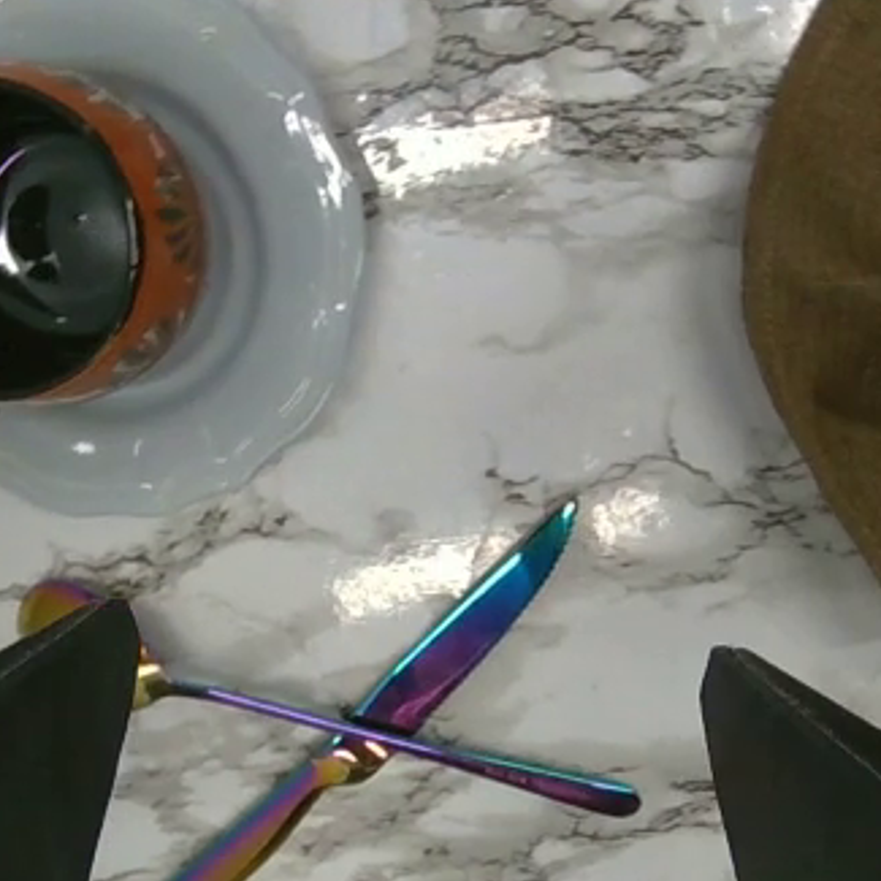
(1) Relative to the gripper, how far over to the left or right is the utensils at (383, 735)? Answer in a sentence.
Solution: The lateral move that lines the hand up with the utensils at (383, 735) is 0.015 meters left.
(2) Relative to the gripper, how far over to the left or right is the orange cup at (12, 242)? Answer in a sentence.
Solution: The lateral move that lines the hand up with the orange cup at (12, 242) is 0.110 meters left.
